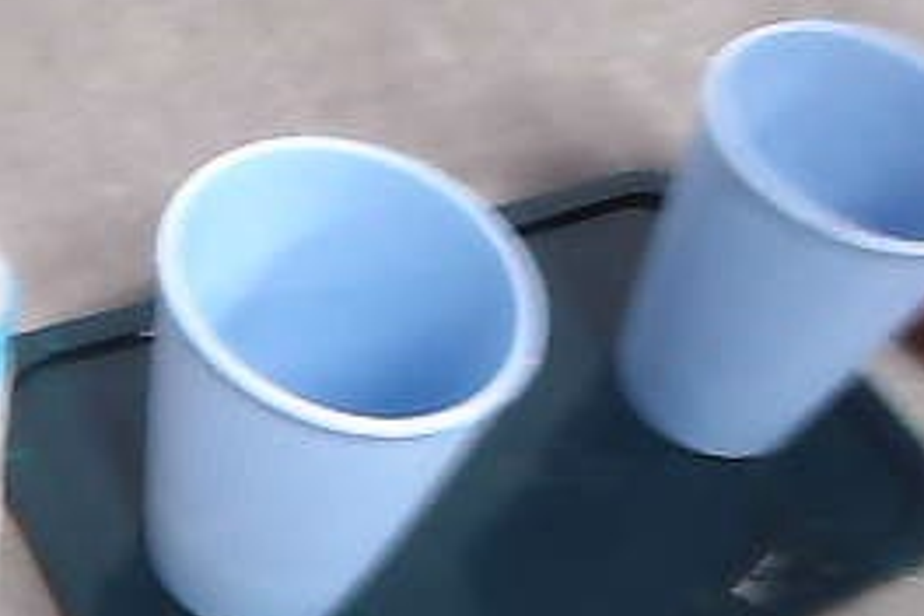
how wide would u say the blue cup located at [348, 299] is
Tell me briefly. Best guess: 79 mm.
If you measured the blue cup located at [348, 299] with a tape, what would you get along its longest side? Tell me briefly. About 117 mm, I think.
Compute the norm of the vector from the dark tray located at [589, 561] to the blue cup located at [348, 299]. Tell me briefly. 113 mm or so.
